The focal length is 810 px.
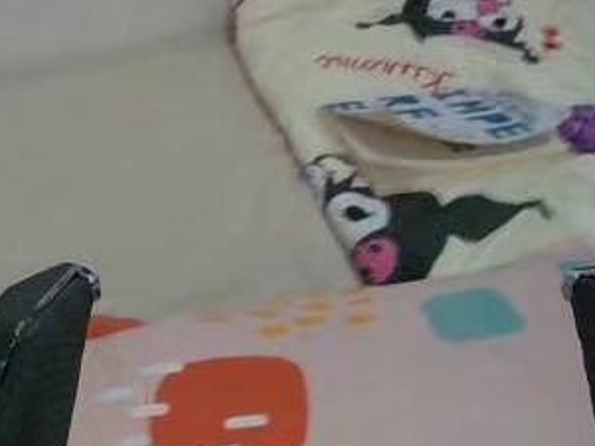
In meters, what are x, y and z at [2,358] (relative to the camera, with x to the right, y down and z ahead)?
(-0.030, 0.014, 0.081)

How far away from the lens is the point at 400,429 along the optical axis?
34.8 centimetres

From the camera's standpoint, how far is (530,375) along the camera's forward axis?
0.384 metres

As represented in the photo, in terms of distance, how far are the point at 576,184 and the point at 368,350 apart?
0.400 meters

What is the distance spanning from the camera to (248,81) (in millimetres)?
868

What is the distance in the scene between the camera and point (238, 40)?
0.898 m

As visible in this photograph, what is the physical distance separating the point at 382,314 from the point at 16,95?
571mm

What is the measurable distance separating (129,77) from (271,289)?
0.354 m

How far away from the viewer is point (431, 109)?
0.787 metres

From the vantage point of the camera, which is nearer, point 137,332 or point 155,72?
point 137,332

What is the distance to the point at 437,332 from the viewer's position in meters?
0.402

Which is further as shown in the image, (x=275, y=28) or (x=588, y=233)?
(x=275, y=28)

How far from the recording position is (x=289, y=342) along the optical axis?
15.29 inches

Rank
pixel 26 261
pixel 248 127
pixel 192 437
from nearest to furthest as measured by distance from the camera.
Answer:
pixel 192 437 → pixel 26 261 → pixel 248 127

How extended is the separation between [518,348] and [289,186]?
1.228 feet

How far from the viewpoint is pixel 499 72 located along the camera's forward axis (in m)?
0.849

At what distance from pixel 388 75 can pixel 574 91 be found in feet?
0.625

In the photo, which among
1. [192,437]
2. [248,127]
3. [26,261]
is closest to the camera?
[192,437]

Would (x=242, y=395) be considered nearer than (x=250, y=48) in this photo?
Yes

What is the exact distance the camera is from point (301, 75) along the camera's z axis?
82.7 centimetres

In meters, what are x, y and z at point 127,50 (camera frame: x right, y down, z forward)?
(-0.195, -0.198, 0.918)

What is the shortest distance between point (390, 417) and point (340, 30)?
0.611 metres

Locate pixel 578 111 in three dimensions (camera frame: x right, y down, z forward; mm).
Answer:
(277, -111, 804)
